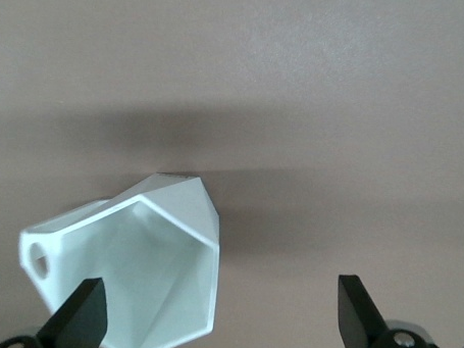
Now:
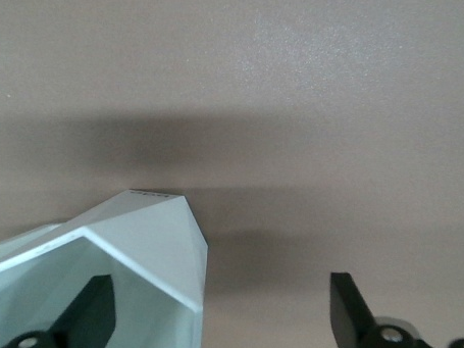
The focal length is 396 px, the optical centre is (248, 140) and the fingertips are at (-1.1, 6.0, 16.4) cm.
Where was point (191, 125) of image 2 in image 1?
[205, 118]
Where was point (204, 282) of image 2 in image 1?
[219, 238]
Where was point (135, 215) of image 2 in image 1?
[169, 189]
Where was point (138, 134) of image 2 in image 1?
[162, 127]
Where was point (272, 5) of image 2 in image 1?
[272, 16]
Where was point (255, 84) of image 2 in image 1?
[261, 81]
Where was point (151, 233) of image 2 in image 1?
[179, 202]
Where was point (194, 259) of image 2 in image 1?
[212, 221]
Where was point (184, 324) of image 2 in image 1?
[204, 266]
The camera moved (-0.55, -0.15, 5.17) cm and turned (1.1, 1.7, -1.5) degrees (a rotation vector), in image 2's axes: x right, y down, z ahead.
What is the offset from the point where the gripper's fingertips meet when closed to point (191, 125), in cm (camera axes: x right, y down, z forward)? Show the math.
In image 1: (205, 118)
Lens distortion: small
Corrected for the turn = (205, 118) rotated by (-1.1, -1.7, 1.5) degrees = (194, 124)
Shift in x = 194 - 191 = 3 px, too small to triangulate
Estimated depth ≈ 21.2 cm
Right of the camera = (x - centre x) × depth / focal length = (191 - 248) × 21.2 / 396 = -3.1 cm
Down from the camera = (y - centre y) × depth / focal length = (125 - 140) × 21.2 / 396 = -0.8 cm
Offset = (right, down, depth) - fingertips = (-3.1, -0.8, 21.2) - (-1.1, 6.0, 16.4) = (-2.0, -6.8, 4.8) cm
Between the fingers? no
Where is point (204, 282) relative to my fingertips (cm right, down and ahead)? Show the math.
In image 1: (219, 238)
Lens distortion: small
Corrected for the turn = (219, 238) rotated by (-1.1, -1.7, 1.5) degrees = (204, 245)
Shift in y = 245 - 282 = -37 px
Pixels from centre = 245 - 140 = 105 px
Depth = (focal length × move down - pixels from centre × move ahead) / shift = (396 × (-0.15) - 105 × 5.17) / (-37) = (-59.4 - 542.85) / (-37) = -602.25 / (-37) = 16.3 cm
Right of the camera = (x - centre x) × depth / focal length = (204 - 248) × 16.3 / 396 = -1.8 cm
Down from the camera = (y - centre y) × depth / focal length = (282 - 140) × 16.3 / 396 = 5.8 cm
Offset = (right, down, depth) - fingertips = (-1.8, 5.8, 16.3) - (-1.1, 6.0, 16.4) = (-0.7, -0.2, -0.1) cm
Between the fingers? yes
